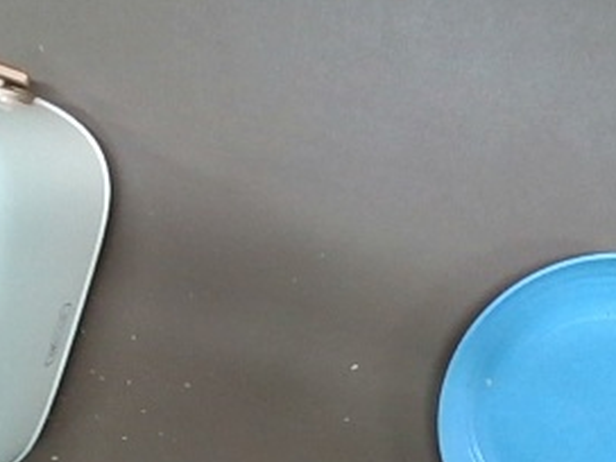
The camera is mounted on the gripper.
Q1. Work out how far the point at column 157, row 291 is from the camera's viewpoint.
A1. about 53.5 centimetres

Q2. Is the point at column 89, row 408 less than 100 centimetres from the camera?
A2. yes

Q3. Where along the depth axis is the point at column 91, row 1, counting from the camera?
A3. about 52.2 centimetres

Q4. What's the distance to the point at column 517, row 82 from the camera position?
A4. about 50.4 centimetres

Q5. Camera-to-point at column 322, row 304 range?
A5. about 52.7 centimetres

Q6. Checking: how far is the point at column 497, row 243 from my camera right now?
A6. about 51.3 centimetres

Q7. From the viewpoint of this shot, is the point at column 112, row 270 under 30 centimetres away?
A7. no

